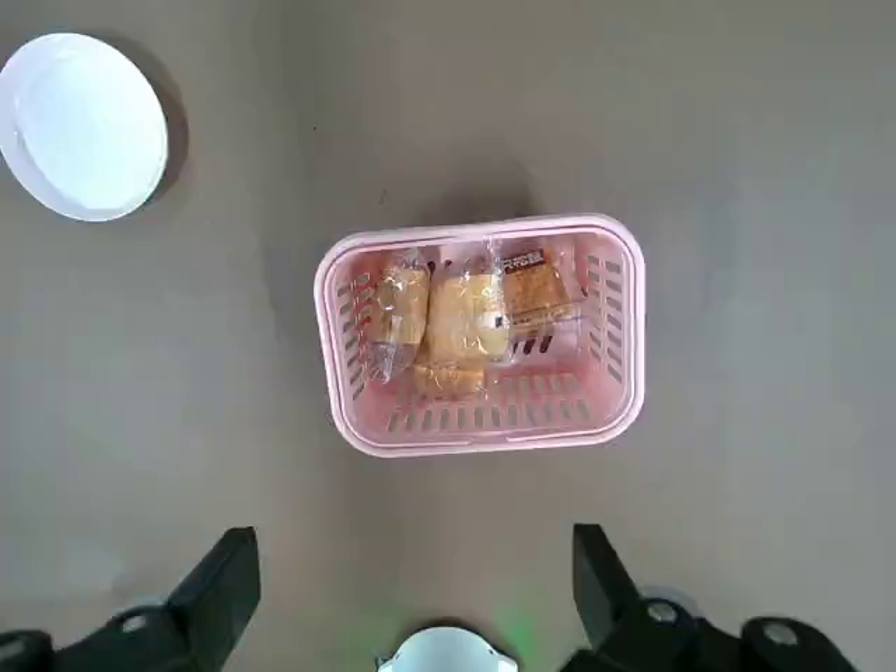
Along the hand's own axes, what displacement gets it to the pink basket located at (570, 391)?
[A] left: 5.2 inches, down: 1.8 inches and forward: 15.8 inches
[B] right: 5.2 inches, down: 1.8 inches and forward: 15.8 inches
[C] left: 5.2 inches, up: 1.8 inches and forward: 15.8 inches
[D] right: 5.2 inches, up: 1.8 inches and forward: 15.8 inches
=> B
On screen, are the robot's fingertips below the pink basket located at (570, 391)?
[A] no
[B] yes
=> B
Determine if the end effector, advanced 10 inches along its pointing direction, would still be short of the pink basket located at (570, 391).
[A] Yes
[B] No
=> A
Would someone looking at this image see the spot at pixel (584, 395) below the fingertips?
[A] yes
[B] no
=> B
